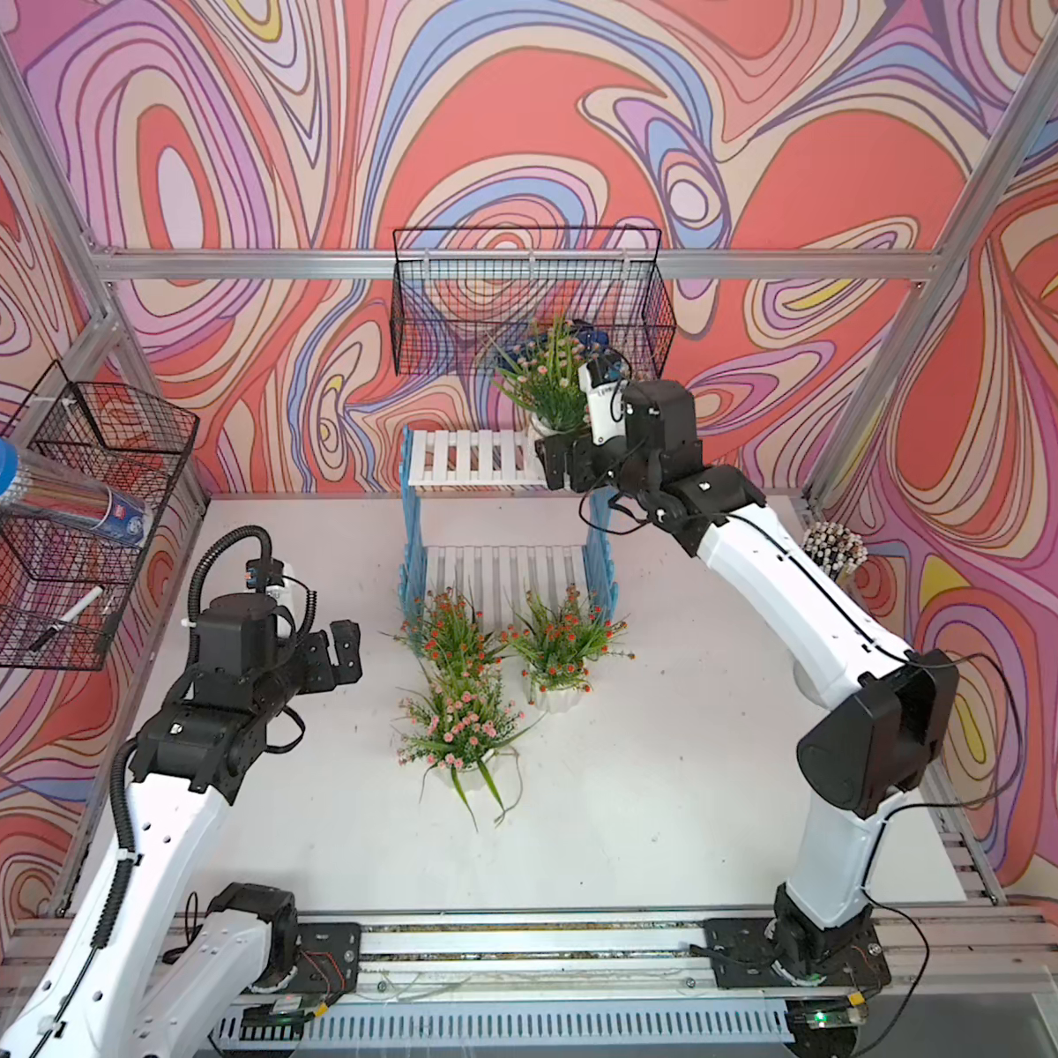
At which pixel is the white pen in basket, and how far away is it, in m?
(96, 592), 0.763 m
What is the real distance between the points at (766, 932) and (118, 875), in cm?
70.2
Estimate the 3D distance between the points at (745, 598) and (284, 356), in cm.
80.9
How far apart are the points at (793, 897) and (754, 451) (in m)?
0.798
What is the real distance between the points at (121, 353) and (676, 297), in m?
0.857
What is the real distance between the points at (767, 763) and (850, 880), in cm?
31.7
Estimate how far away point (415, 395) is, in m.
1.103
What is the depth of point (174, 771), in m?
0.481
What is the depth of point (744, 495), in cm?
59.3
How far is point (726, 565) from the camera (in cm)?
56.9
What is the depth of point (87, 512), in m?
0.723
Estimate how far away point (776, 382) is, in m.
1.092
